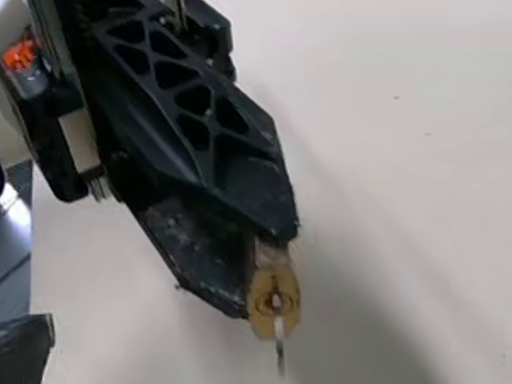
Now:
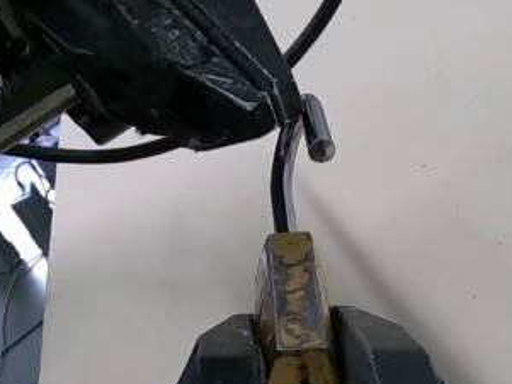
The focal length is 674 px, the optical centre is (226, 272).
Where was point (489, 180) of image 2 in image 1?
[445, 121]
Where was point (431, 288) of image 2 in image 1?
[388, 222]
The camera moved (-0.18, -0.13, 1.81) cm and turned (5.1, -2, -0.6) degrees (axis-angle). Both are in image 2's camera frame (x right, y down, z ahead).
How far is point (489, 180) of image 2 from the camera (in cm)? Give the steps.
Match in image 1: (445, 121)
Lens distortion: small
With the camera's turn undone = (445, 121) rotated by (-5.1, 2, 0.6) degrees = (469, 184)
Disparity in x = 469 - 489 = -20 px
Pixels from centre = 469 - 226 = 243 px
Depth = (focal length × move right - pixels from centre × move ahead) / disparity = (674 × (-0.18) - 243 × 1.81) / (-20) = (-121.32 - 439.83) / (-20) = -561.15 / (-20) = 28.1 cm
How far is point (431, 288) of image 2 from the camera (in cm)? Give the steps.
Match in image 1: (388, 222)
Lens distortion: small
With the camera's turn undone = (388, 222) rotated by (-5.1, 2, 0.6) degrees = (413, 284)
Disparity in x = 413 - 431 = -18 px
Pixels from centre = 413 - 226 = 187 px
Depth = (focal length × move right - pixels from centre × move ahead) / disparity = (674 × (-0.18) - 187 × 1.81) / (-18) = (-121.32 - 338.47) / (-18) = -459.79 / (-18) = 25.5 cm
